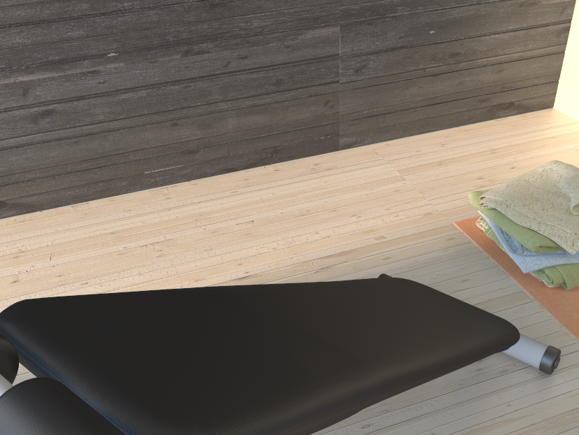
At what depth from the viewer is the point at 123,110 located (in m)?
2.12

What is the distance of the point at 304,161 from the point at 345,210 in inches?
15.2

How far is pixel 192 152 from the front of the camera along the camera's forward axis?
228 cm

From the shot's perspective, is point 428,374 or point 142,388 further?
point 428,374

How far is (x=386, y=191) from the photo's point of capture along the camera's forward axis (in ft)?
7.25

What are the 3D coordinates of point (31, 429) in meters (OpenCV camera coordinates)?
(-0.20, 0.16, 0.48)

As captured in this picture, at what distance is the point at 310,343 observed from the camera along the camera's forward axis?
34.2 inches

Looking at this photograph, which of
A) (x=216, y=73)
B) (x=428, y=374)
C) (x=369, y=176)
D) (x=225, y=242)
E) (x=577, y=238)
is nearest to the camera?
(x=428, y=374)

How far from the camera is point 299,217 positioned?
2.09 m

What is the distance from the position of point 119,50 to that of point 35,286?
0.79 meters

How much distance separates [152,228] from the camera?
6.80 ft

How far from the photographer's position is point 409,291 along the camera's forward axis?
143 cm

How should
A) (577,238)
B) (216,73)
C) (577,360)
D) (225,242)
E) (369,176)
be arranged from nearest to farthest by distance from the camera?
(577,360)
(577,238)
(225,242)
(216,73)
(369,176)

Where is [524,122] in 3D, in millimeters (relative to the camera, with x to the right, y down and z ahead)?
(1006, -404, 2646)

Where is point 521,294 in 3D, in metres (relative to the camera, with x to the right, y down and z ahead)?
(0.65, 0.22, 1.71)

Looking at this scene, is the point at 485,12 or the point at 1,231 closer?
the point at 1,231

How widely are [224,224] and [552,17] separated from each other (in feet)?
5.23

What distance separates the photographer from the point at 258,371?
720 millimetres

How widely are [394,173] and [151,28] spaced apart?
992 mm

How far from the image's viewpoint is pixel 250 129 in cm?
231

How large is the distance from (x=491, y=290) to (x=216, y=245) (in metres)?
0.85

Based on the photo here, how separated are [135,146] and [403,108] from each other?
1.06 metres

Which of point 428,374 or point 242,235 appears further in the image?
point 242,235
